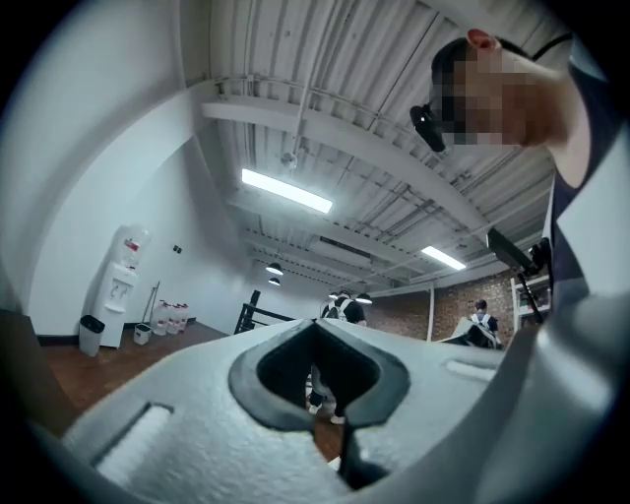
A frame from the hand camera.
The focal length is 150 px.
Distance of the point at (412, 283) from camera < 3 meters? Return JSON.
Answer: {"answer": false}
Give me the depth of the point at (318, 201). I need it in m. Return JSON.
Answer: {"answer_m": 1.75}
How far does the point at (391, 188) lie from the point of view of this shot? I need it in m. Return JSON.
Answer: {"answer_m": 1.93}
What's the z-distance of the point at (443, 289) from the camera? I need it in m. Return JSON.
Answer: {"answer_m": 3.05}
